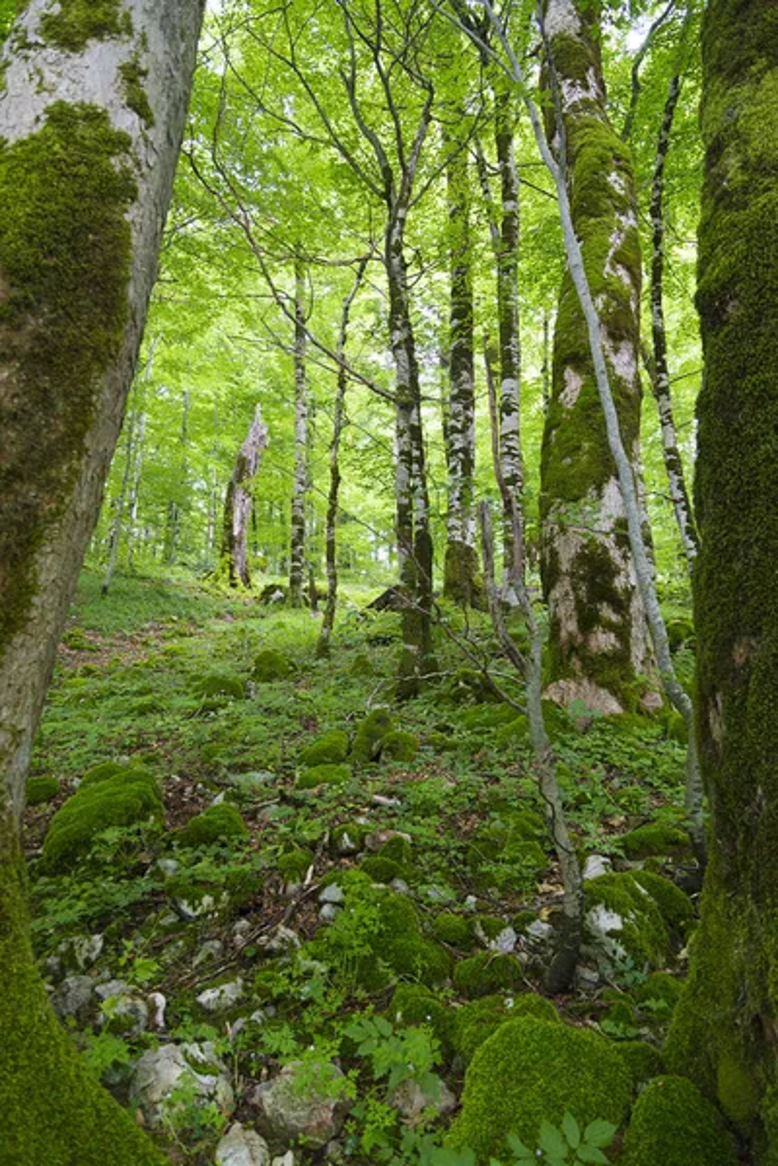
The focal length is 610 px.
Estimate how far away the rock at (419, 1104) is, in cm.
195.7
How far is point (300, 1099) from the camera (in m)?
1.942
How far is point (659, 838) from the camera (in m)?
3.309
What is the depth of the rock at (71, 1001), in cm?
237.7
